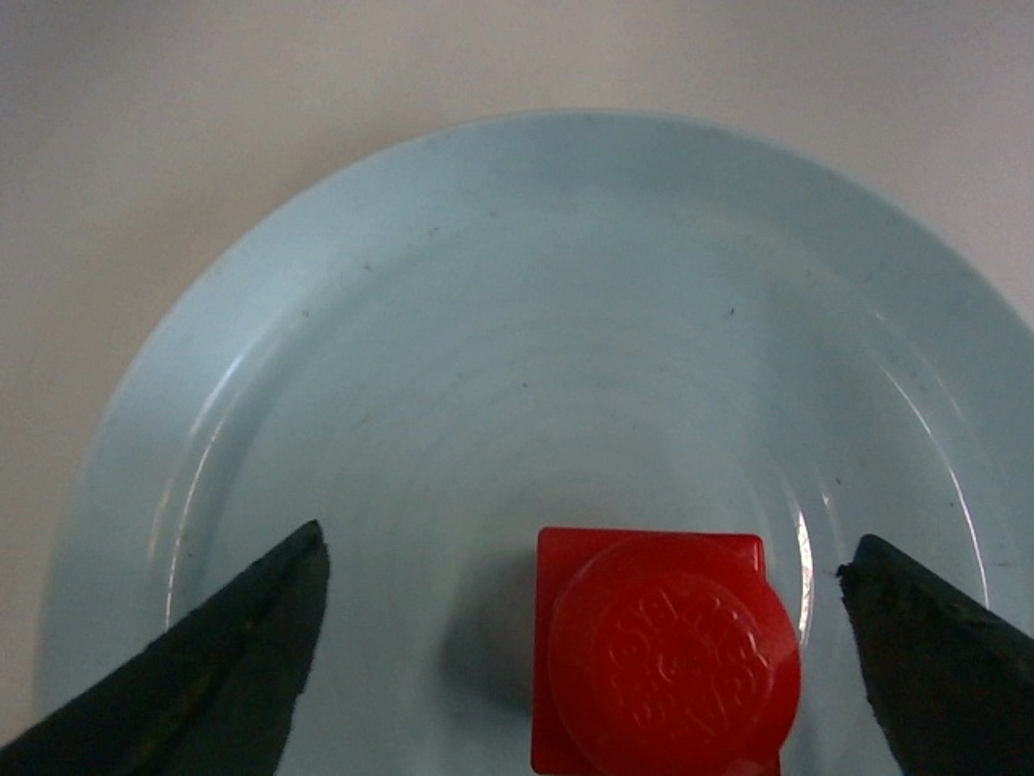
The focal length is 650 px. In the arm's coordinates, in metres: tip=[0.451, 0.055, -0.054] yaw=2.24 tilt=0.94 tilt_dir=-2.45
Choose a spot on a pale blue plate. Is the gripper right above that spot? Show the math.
Pale blue plate: pixel (404, 322)
Going straight down, the gripper lands at: (588, 548)
Gap right in the picture ≈ -0.037 m
Gap up in the picture ≈ 0.051 m
Picture right, in the arm's axes = (cos(yaw), sin(yaw)) = (cos(2.24), sin(2.24)) = (-0.620, 0.784)
Picture up, in the arm's axes = (-sin(yaw), cos(yaw)) = (-0.784, -0.620)
Move = gap right × picture right + gap up × picture up = -0.037 × (-0.620, 0.784) + 0.051 × (-0.784, -0.620) = (-0.017, -0.061) m
Target = tip + move = (0.451, 0.055) + (-0.017, -0.061) = (0.434, -0.006) m
Length of the move = √((-0.017)² + (-0.061)²) = 0.063 m
Lined up (within 0.02 m)? 0.063 ≥ 0.02, so no
